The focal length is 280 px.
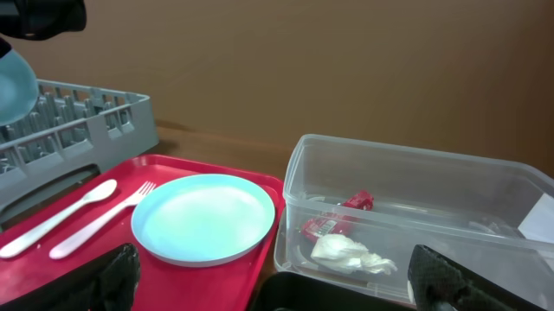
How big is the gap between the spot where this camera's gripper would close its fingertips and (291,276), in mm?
185

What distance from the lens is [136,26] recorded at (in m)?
0.616

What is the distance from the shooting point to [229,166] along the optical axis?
538 mm

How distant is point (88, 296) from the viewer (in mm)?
70

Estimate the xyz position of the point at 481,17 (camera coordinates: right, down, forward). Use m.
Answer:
(0.344, -0.228, 0.462)

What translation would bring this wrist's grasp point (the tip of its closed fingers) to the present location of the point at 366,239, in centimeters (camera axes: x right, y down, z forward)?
(8.9, 4.8, 17.6)

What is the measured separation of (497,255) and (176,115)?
648mm

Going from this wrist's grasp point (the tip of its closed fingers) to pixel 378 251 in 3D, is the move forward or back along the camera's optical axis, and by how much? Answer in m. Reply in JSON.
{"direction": "forward", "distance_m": 0.181}

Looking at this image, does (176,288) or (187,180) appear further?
(187,180)

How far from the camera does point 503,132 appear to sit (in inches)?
20.72

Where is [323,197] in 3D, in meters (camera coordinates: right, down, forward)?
(0.078, 0.069, 0.449)

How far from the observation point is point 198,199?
0.424m

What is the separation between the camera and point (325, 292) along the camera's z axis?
0.255 m

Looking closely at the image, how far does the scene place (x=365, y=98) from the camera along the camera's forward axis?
0.561 metres

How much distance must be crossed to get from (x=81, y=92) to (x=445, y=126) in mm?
780

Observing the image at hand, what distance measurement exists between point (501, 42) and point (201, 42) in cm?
55.6

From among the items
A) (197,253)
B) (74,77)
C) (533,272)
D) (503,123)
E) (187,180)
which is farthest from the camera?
(74,77)

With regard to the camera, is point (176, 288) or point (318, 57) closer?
point (176, 288)

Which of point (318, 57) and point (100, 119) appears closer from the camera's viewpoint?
point (100, 119)

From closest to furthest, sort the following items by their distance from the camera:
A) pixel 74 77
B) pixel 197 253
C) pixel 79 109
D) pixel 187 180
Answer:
pixel 197 253
pixel 187 180
pixel 79 109
pixel 74 77

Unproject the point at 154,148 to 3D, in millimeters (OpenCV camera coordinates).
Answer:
(-252, -13, 589)

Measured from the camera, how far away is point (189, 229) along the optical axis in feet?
1.203

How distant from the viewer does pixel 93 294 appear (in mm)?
72

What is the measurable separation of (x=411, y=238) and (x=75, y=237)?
0.375 meters

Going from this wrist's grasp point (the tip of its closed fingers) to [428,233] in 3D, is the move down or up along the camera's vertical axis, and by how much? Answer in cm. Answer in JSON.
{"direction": "down", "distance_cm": 3.7}

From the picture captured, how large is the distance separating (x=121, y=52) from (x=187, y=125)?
22.5 centimetres

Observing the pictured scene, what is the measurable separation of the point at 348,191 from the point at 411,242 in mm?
186
